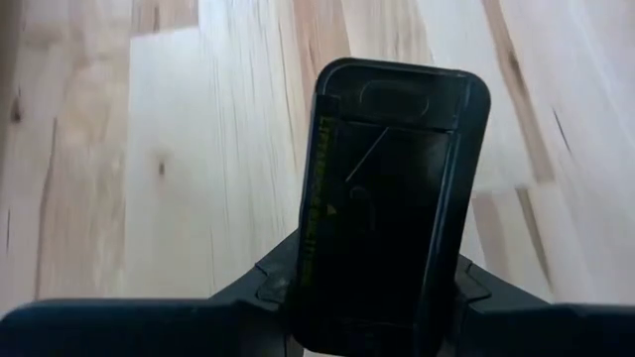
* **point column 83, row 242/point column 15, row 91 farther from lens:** point column 15, row 91
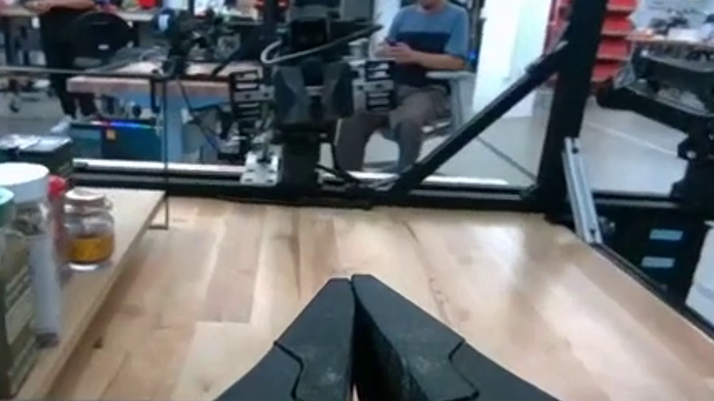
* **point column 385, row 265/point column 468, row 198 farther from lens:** point column 468, row 198
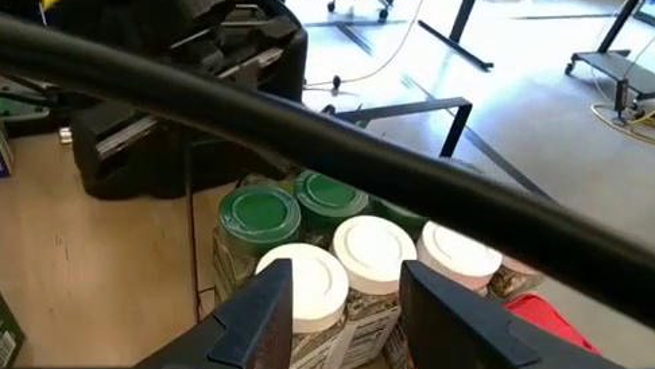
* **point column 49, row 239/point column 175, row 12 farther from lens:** point column 49, row 239
